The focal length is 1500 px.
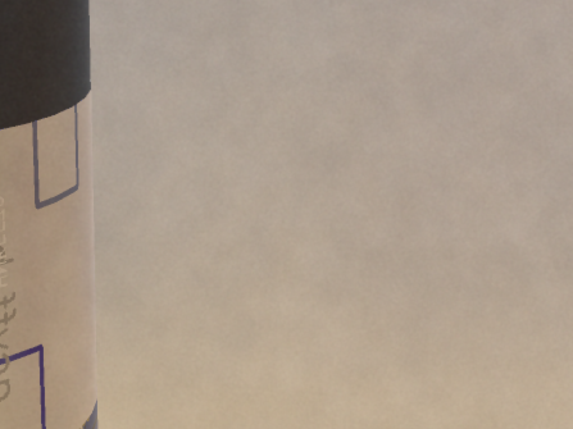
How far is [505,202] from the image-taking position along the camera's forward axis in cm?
48.5

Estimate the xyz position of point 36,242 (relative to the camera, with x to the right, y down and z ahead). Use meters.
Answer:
(-0.052, 0.006, 0.309)

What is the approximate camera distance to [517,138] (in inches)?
18.82

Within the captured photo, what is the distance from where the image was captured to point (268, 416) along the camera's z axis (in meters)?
0.505

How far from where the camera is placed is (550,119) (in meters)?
0.477

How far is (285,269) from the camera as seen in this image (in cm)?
48.8

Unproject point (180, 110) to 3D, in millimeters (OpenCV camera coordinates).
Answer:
(-33, -32, 469)

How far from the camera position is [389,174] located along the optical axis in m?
0.479

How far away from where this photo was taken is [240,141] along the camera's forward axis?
473mm

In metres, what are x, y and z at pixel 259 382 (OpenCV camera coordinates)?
(-0.009, 0.056, 0.501)

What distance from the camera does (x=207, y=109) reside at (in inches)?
18.46

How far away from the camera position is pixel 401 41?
46.5 centimetres
